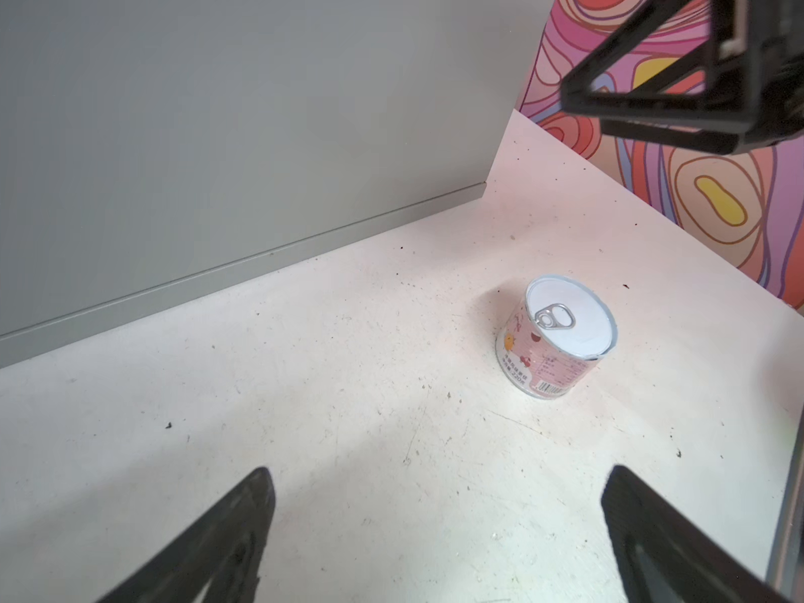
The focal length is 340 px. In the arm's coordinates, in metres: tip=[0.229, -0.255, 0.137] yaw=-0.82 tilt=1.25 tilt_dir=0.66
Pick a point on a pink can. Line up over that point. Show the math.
Pink can: at (557, 335)
Where the gripper would land: (373, 566)
Offset right in the image ≈ 0.107 m
Offset up in the image ≈ 0.118 m
Image right, in the arm's axes = (cos(yaw), sin(yaw)) = (cos(-0.82), sin(-0.82)) = (0.682, -0.731)
Image up, in the arm's axes = (-sin(yaw), cos(yaw)) = (0.731, 0.682)
Move = offset right × image right + offset up × image up = 0.107 × (0.682, -0.731) + 0.118 × (0.731, 0.682) = (0.159, 0.002) m
Target = tip + move = (0.229, -0.255) + (0.159, 0.002) = (0.388, -0.253) m
Length of the move = √(0.159² + 0.002²) = 0.159 m
Already lined up (within 0.02 m)? 0.159 ≥ 0.02, so no
